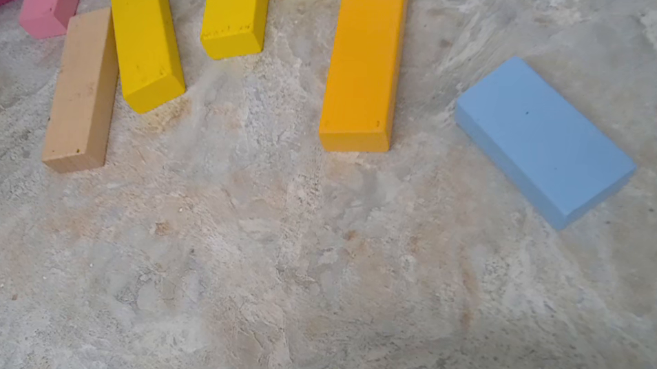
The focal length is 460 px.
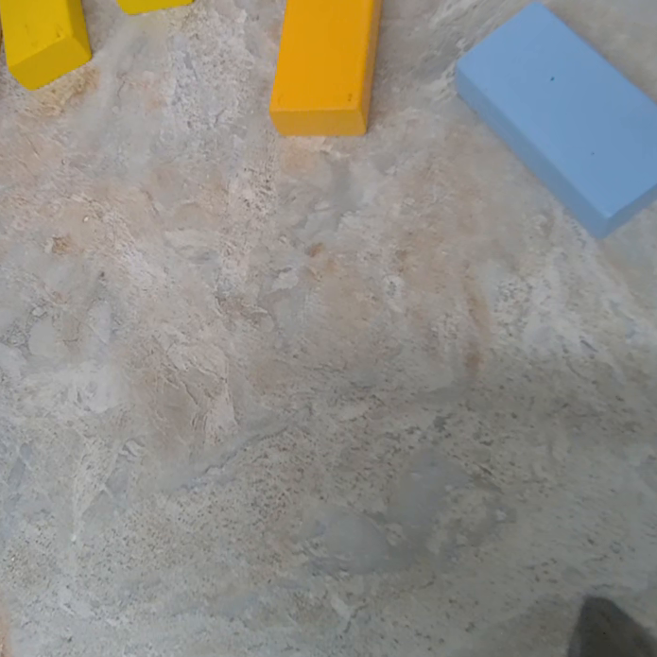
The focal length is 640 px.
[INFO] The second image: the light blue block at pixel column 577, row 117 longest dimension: 0.062 metres.
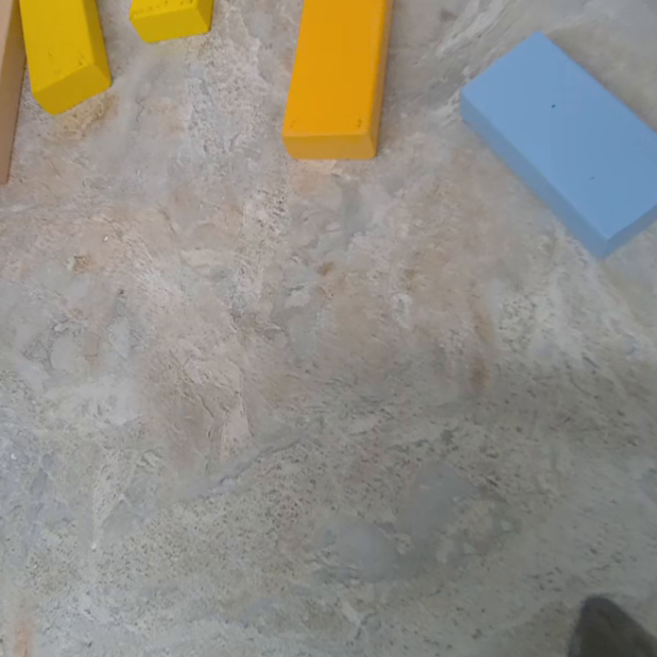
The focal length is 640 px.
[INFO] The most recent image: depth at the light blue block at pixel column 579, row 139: 0.177 metres.
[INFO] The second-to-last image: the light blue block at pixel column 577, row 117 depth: 0.170 metres.
